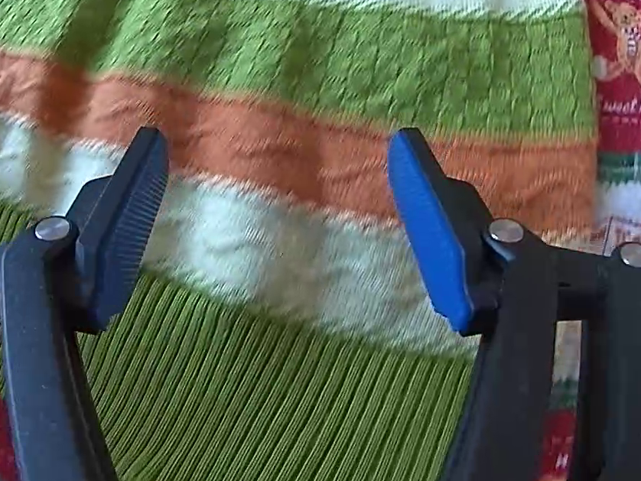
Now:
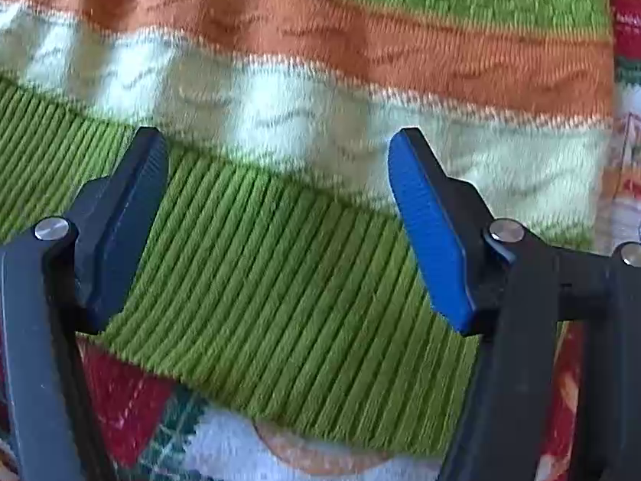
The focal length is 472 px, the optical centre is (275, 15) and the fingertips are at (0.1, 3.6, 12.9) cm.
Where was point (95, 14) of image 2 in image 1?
[50, 118]
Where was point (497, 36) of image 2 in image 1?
[467, 147]
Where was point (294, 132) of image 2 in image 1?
[243, 263]
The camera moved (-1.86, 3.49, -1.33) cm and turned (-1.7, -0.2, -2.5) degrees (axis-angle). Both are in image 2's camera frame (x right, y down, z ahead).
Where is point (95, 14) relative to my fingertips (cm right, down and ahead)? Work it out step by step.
Same point in image 1: (50, 118)
Lens distortion: too large to triangulate
Depth by eye ~ 19.7 cm
Right of the camera ~ -7.9 cm
Down from the camera ~ 0.0 cm
Offset = (right, down, depth) - fingertips = (-7.9, 0.0, 19.7) - (0.1, 3.6, 12.9) = (-8.0, -3.6, 6.8) cm
Is that point where the fingertips would close? no
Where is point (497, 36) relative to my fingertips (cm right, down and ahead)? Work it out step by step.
Same point in image 1: (467, 147)
Lens distortion: too large to triangulate
Depth by eye ~ 15.7 cm
Right of the camera ~ 8.0 cm
Down from the camera ~ 0.8 cm
Offset = (right, down, depth) - fingertips = (8.0, 0.8, 15.7) - (0.1, 3.6, 12.9) = (7.9, -2.8, 2.8) cm
Is that point where the fingertips would close? no
